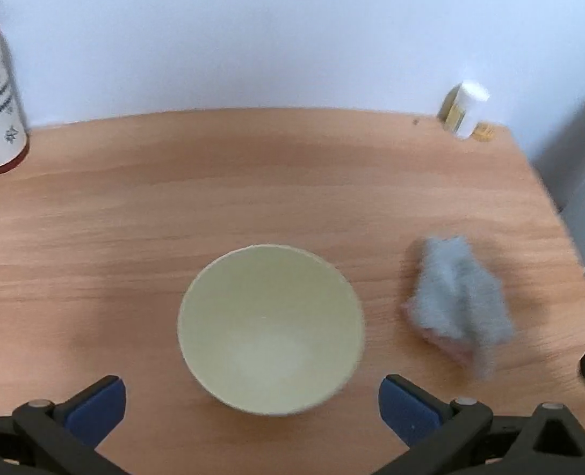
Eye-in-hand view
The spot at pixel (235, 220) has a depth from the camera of 46 centimetres.
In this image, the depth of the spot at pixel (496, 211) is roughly 52 centimetres.
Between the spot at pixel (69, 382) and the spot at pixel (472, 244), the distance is 49 centimetres.
